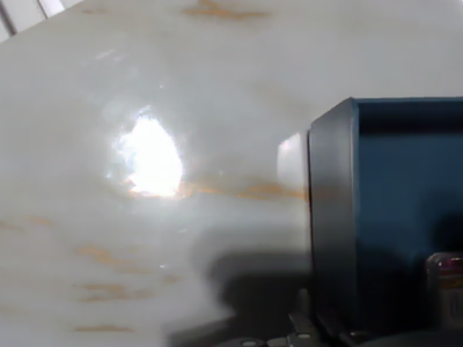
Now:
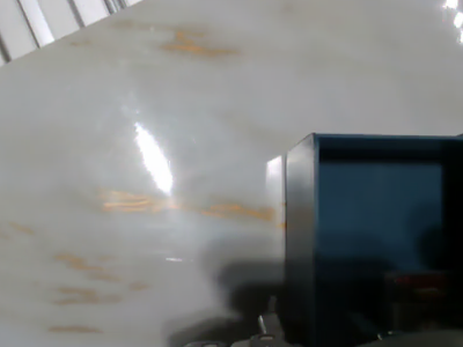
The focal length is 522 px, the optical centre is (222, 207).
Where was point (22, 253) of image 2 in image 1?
[35, 248]
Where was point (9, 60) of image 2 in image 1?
[15, 33]
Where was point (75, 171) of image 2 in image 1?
[90, 155]
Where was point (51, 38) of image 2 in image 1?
[60, 7]
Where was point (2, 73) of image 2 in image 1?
[8, 47]
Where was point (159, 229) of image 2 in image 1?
[184, 217]
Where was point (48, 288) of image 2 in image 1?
[64, 285]
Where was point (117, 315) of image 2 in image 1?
[141, 312]
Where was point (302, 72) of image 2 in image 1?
[338, 37]
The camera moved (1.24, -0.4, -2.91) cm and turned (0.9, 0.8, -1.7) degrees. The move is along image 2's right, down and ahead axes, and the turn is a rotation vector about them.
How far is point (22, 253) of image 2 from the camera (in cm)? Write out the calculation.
Same point in image 1: (35, 248)
Lens distortion: small
With the camera's turn undone = (35, 248) rotated by (-0.9, -0.8, 1.7) degrees = (25, 251)
Disparity in x = 25 - 22 = 3 px, too small to triangulate
Estimated depth: about 29.2 cm
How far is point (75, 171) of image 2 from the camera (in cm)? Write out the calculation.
Same point in image 1: (90, 155)
Lens distortion: small
With the camera's turn undone = (90, 155) rotated by (-0.9, -0.8, 1.7) degrees = (84, 159)
Disparity in y = 159 - 171 = -12 px
Pixels from centre = 159 - 207 = -48 px
Depth = (focal length * move down - pixels from centre * move ahead) / disparity = (522 * (-0.4) - (-48) * (-2.91)) / (-12) = (-208.8 - 139.68) / (-12) = -348.48 / (-12) = 29.0 cm
